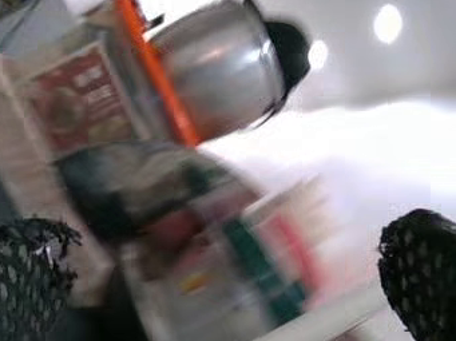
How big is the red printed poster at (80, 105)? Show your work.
Actual span ≈ 16.6 cm
Edge pixels: (60, 61), (98, 143)
Span in pixels = √((98 − 60)² + (143 − 61)²) = 90 px
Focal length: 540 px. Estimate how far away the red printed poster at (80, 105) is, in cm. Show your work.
Distance from the camera = focal length × actual span / span in pixels = 540 × 16.6 / 90 = 99.6 cm
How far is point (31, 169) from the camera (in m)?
0.986
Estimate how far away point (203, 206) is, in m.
1.061
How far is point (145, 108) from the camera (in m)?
1.008
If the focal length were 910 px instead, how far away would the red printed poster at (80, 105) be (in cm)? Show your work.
Distance from the camera = focal length × actual span / span in pixels = 910 × 16.6 / 90 = 167.8 cm
